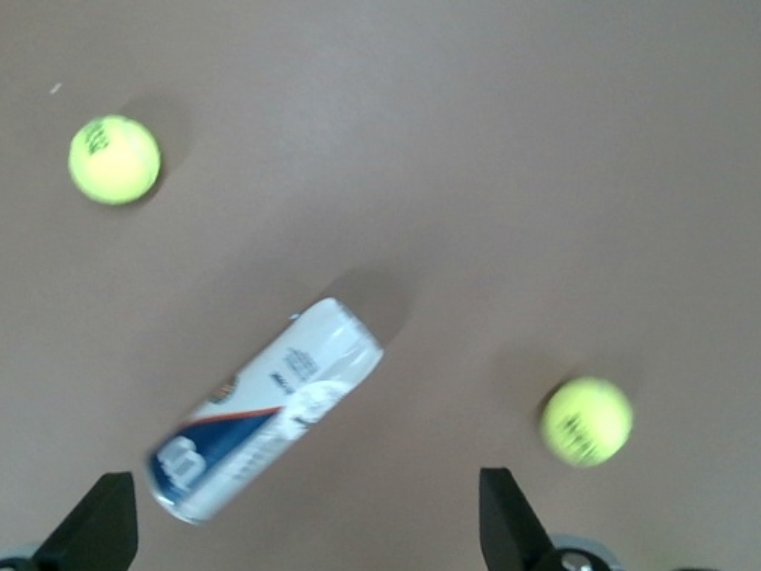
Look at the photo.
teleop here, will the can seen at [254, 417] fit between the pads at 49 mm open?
no

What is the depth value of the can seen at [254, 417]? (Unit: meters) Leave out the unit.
0.466

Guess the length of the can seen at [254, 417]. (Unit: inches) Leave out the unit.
8.5

